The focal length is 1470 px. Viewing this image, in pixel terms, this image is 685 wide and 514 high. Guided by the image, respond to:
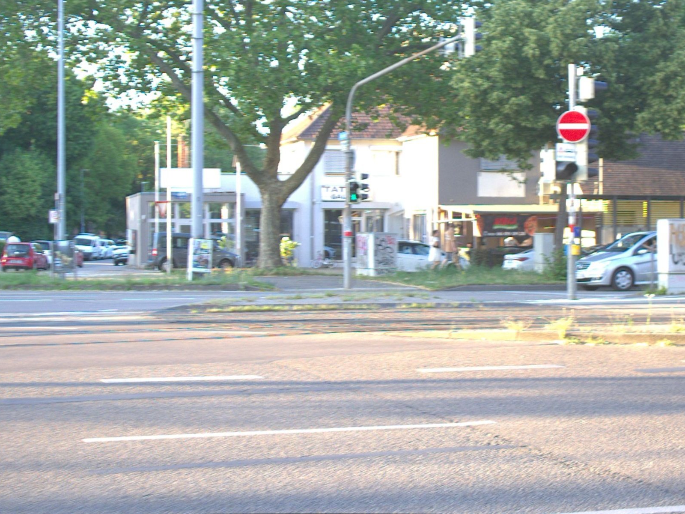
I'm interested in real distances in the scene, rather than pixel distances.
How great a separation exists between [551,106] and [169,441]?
33.0m

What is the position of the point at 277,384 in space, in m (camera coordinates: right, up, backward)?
(-0.50, -0.98, -11.35)

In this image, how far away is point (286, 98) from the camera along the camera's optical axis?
42.3 m

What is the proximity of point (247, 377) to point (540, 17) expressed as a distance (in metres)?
30.0

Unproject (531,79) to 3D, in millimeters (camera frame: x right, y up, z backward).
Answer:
(5560, 5175, -43121)

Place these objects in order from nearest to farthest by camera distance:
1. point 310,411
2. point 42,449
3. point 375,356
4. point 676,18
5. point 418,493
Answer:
point 418,493, point 42,449, point 310,411, point 375,356, point 676,18

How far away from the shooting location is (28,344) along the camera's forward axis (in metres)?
13.9

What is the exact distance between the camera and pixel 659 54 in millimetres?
41978

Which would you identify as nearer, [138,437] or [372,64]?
[138,437]

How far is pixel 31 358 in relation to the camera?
12.7 metres

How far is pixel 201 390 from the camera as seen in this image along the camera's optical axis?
10876 millimetres

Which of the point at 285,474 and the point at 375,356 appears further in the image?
the point at 375,356

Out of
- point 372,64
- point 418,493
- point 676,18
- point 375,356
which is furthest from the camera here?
point 372,64

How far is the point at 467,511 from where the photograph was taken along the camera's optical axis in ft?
22.6

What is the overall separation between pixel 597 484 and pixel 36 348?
287 inches

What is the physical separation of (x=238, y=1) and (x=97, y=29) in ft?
18.6

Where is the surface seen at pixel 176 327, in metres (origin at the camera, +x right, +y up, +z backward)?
(-1.82, -0.77, -16.05)

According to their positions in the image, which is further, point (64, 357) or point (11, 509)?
point (64, 357)

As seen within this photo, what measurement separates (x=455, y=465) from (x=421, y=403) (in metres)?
2.55

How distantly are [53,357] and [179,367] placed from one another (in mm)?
1265

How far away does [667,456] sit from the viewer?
854 cm

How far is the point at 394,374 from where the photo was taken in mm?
12187

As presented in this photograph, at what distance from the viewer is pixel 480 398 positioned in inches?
427
